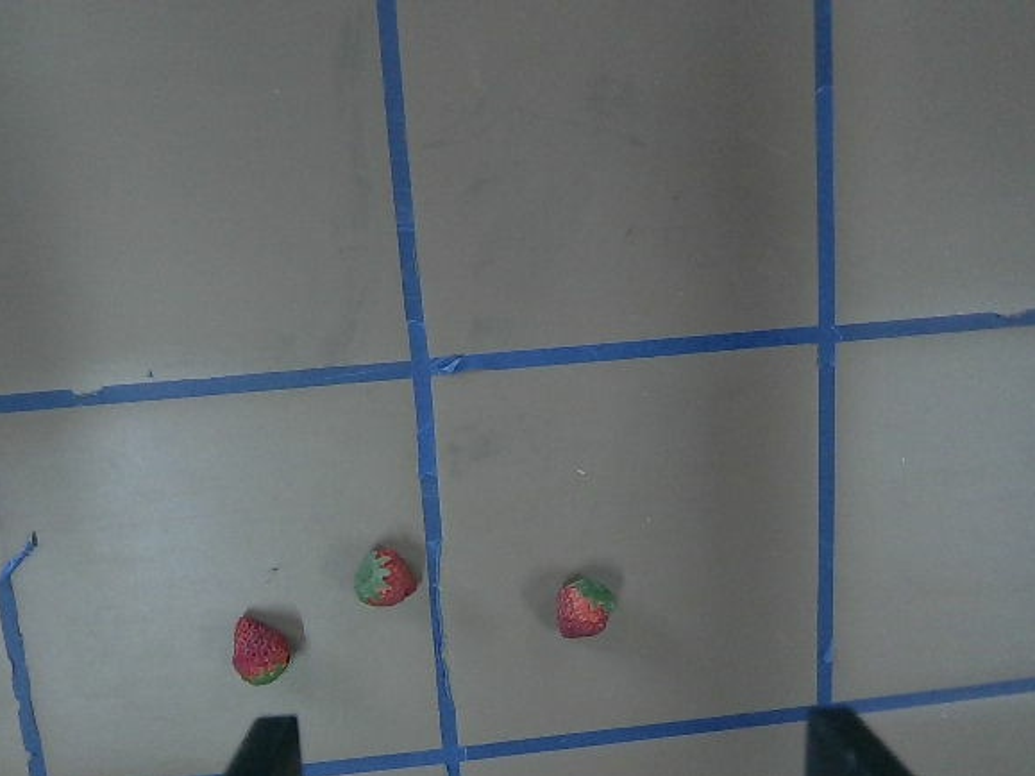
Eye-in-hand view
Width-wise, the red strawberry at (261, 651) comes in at 0.031 m.
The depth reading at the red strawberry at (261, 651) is 0.457 m.
